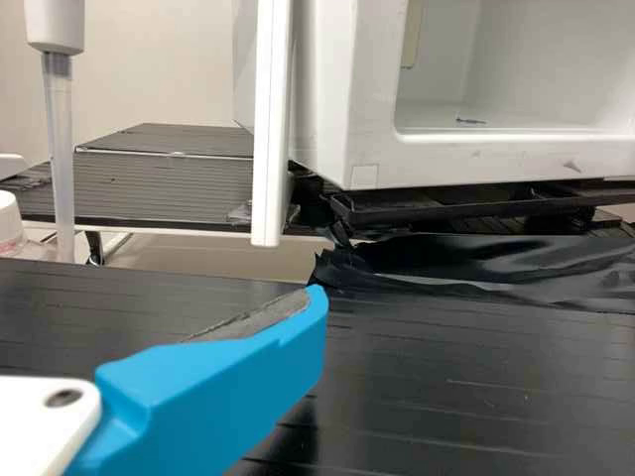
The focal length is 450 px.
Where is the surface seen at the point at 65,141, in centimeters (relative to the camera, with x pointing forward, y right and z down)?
(29.5, -16.5, -6.3)

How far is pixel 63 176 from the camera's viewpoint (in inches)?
11.75

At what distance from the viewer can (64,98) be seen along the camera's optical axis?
0.289 m

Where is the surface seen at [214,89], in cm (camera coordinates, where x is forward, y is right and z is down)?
(89.3, -20.5, -29.4)

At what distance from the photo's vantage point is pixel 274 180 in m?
0.283

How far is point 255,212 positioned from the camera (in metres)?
0.288

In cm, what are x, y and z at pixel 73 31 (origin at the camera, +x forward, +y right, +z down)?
(27.5, -15.0, -12.7)

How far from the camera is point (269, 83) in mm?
273

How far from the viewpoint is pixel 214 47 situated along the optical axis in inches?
34.17

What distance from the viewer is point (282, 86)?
0.273 m

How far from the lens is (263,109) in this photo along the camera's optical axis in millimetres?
275

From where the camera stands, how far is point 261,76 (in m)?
0.272
